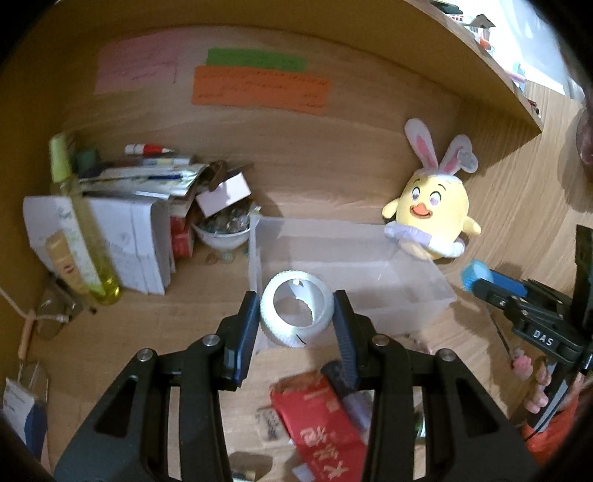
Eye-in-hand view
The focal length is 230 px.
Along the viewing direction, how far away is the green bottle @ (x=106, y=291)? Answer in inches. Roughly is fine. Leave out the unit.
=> 8
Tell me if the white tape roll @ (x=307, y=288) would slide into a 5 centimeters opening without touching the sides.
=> yes
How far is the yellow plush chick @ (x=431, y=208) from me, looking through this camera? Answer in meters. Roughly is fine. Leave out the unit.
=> 0.35
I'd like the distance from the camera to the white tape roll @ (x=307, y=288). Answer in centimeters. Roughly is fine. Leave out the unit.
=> 12
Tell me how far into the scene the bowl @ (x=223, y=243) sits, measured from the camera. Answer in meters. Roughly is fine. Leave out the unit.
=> 0.31
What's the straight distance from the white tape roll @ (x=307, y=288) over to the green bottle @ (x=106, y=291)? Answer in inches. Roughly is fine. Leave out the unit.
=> 10
